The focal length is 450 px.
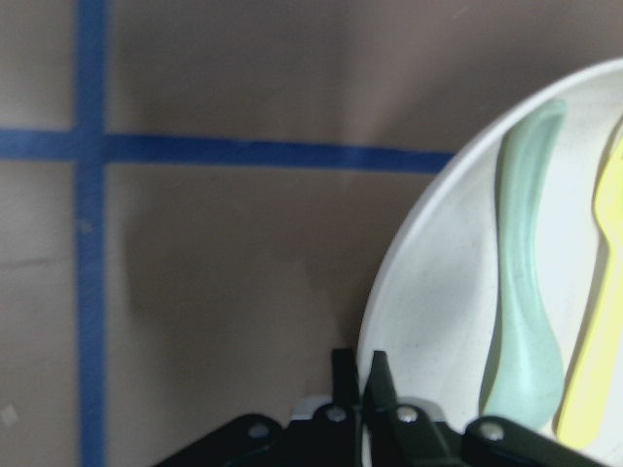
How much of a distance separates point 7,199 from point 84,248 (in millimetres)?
30

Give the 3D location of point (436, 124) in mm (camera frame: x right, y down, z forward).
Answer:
(58, -52, 215)

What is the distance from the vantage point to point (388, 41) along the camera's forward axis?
0.199 m

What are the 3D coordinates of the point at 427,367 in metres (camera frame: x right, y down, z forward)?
(0.044, 0.053, 0.176)

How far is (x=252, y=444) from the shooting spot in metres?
0.102

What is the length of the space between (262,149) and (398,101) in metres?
0.068

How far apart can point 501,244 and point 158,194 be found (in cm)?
13.5

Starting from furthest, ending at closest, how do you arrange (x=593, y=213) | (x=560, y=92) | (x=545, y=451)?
1. (x=593, y=213)
2. (x=560, y=92)
3. (x=545, y=451)

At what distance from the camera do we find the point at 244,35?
0.581ft

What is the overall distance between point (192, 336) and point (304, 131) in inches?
3.94

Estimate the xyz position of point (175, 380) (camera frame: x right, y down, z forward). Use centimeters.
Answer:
(-6.1, 6.4, 19.5)

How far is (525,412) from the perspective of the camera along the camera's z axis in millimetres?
192

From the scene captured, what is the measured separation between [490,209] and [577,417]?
112 mm

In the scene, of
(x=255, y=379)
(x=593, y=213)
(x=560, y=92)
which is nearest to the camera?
(x=560, y=92)

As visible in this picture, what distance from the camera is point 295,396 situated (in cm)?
21.8

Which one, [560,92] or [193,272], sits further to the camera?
[193,272]

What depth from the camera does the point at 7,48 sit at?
15.1 cm

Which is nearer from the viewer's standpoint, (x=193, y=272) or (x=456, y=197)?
(x=456, y=197)

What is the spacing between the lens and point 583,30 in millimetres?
236

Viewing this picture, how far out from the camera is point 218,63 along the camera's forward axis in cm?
17.6

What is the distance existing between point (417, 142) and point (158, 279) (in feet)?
0.432

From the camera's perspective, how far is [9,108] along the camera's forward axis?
15.5 centimetres

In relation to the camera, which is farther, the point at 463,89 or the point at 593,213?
the point at 463,89
